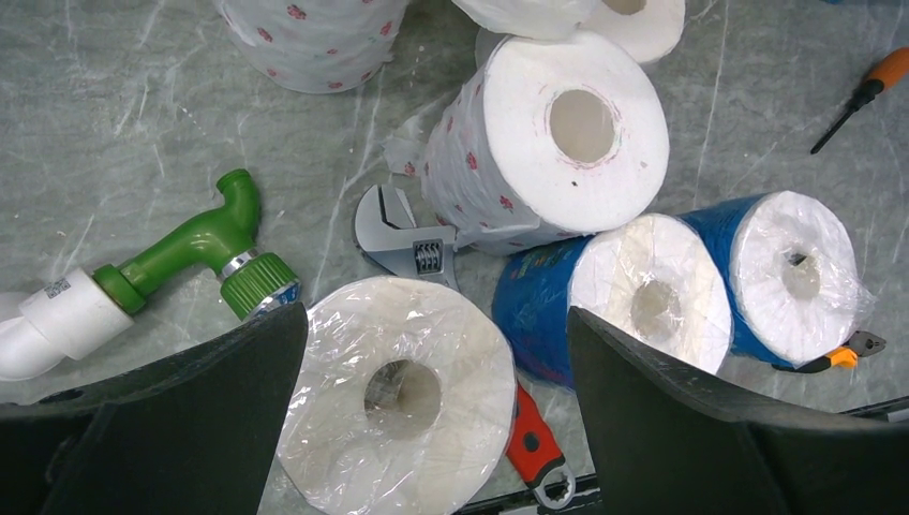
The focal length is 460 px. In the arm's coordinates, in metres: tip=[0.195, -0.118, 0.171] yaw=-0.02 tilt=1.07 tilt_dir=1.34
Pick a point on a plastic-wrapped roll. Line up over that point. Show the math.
Plastic-wrapped roll: at (774, 235)
Spot straight below the gripper: (391, 318)
Gap right in the picture: about 0.238 m
Gap up in the picture: about 0.055 m
Picture right, in the arm's axes = (cos(yaw), sin(yaw)) = (cos(-0.02), sin(-0.02)) = (1.000, -0.020)
Picture up, in the arm's axes = (-sin(yaw), cos(yaw)) = (0.020, 1.000)
Move = gap right * picture right + gap up * picture up = 0.238 * (1.000, -0.020) + 0.055 * (0.020, 1.000) = (0.239, 0.050) m
New position = tip + move = (0.195, -0.118) + (0.239, 0.050) = (0.434, -0.068) m
Length of the move = sqrt(0.239^2 + 0.050^2) = 0.244 m
Lined up already (within 0.02 m)? 0.244 >= 0.02, so no
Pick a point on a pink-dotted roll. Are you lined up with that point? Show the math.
Pink-dotted roll: at (313, 42)
Spot straight below the gripper: (391, 318)
Gap right in the picture: about -0.039 m
Gap up in the picture: about 0.147 m
Picture right, in the arm's axes = (cos(yaw), sin(yaw)) = (cos(-0.02), sin(-0.02)) = (1.000, -0.020)
Picture up, in the arm's axes = (-sin(yaw), cos(yaw)) = (0.020, 1.000)
Move = gap right * picture right + gap up * picture up = -0.039 * (1.000, -0.020) + 0.147 * (0.020, 1.000) = (-0.036, 0.148) m
New position = tip + move = (0.195, -0.118) + (-0.036, 0.148) = (0.159, 0.030) m
Length of the move = sqrt((-0.036)^2 + 0.148^2) = 0.152 m
Lined up (within 0.02 m)? 0.152 >= 0.02, so no
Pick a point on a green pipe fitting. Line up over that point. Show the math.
Green pipe fitting: at (212, 238)
Spot straight below the gripper: (391, 318)
Gap right in the picture: about -0.084 m
Gap up in the picture: about 0.043 m
Picture right, in the arm's axes = (cos(yaw), sin(yaw)) = (cos(-0.02), sin(-0.02)) = (1.000, -0.020)
Picture up, in the arm's axes = (-sin(yaw), cos(yaw)) = (0.020, 1.000)
Move = gap right * picture right + gap up * picture up = -0.084 * (1.000, -0.020) + 0.043 * (0.020, 1.000) = (-0.083, 0.045) m
New position = tip + move = (0.195, -0.118) + (-0.083, 0.045) = (0.112, -0.073) m
Length of the move = sqrt((-0.083)^2 + 0.045^2) = 0.094 m
Lined up already (within 0.02 m)? 0.094 >= 0.02, so no
